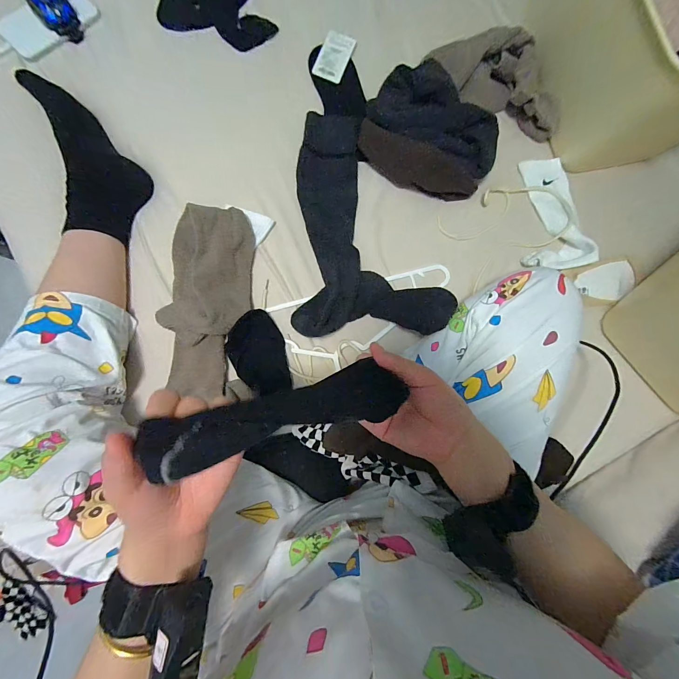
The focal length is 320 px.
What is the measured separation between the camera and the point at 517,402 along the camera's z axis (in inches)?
15.54

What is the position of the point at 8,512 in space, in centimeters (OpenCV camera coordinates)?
(-32.6, 17.0, 31.3)

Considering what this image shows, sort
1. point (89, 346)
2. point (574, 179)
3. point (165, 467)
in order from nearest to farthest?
1. point (165, 467)
2. point (89, 346)
3. point (574, 179)

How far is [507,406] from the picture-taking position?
39.3cm

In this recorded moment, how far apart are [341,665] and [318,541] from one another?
6.18 inches

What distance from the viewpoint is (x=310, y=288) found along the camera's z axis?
0.516 m

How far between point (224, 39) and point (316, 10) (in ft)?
0.569

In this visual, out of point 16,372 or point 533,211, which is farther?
point 533,211

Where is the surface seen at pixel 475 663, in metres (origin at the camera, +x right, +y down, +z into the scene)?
(0.082, 0.195, 0.192)

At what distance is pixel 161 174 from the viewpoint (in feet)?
1.747

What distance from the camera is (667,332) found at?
1.592ft

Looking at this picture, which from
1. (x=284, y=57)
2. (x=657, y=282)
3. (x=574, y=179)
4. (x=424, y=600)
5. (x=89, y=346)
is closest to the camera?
(x=424, y=600)

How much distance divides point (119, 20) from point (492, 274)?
755mm

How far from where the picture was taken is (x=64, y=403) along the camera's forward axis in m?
0.375

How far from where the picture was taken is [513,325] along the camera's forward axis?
397 millimetres

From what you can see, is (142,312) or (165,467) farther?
(142,312)

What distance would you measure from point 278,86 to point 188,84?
154 millimetres

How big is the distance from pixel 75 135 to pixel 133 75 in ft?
0.466

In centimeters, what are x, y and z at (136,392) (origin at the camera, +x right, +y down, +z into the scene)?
(-30.3, 8.0, 47.5)

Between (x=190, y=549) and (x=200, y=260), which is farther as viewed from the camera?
(x=200, y=260)

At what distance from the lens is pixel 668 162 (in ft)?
1.939

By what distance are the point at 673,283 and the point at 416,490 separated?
0.471 metres

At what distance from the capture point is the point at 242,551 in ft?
1.284
